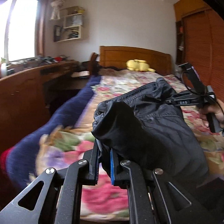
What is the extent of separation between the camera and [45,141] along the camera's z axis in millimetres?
247

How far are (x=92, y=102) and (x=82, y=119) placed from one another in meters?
0.18

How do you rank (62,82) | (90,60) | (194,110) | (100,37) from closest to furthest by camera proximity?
(194,110), (90,60), (62,82), (100,37)

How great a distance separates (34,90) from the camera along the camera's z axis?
74.1 cm

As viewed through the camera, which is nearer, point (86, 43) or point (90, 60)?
point (90, 60)

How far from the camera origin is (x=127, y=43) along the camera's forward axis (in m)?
1.62

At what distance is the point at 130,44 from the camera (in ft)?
5.32

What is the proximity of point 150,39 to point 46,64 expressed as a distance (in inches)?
69.75

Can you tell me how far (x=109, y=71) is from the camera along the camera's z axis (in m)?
1.50

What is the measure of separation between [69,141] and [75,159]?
0.07 meters

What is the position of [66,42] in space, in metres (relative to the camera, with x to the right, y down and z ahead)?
(-0.826, -1.328, 1.570)

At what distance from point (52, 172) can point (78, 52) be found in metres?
2.09

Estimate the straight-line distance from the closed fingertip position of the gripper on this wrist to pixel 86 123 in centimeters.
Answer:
28.9

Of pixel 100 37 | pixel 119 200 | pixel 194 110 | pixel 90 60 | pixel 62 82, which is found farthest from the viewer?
pixel 100 37

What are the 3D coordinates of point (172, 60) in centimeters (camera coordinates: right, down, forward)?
(120.8, -102.8, 167.7)

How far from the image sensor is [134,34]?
152.0 cm

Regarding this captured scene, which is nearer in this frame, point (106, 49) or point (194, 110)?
point (194, 110)

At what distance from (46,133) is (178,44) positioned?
7.632 feet

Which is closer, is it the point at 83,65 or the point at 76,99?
the point at 76,99

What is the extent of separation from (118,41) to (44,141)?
1.94 meters

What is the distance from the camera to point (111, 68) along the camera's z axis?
159.6 cm

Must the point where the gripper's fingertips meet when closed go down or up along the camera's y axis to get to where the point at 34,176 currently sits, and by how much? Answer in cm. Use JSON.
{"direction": "down", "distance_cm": 10.6}

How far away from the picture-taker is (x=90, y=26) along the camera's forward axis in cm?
145.1

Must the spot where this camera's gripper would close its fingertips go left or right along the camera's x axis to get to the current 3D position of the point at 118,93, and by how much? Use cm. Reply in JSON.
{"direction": "right", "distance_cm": 5.4}

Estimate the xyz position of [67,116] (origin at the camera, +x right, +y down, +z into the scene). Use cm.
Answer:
(-17.5, 1.5, 38.8)

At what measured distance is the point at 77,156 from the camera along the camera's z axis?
24.9 cm

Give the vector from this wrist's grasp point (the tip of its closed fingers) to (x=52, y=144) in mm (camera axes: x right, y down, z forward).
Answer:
(-154, 49, 121)
